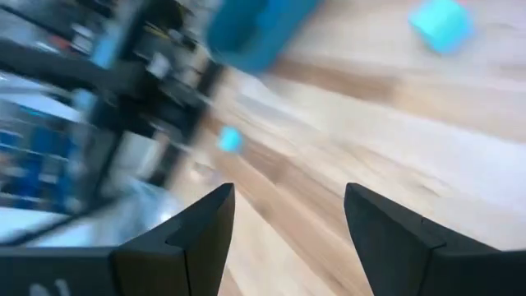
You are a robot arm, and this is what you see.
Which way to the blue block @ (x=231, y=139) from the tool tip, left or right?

left

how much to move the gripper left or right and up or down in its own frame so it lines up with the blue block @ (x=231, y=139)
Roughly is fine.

7 centimeters to the left / 7 centimeters down.

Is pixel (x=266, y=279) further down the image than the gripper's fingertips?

Yes.

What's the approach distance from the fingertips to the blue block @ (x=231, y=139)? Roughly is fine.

30 centimeters.

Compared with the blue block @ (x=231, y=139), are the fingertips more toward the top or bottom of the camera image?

Bottom.

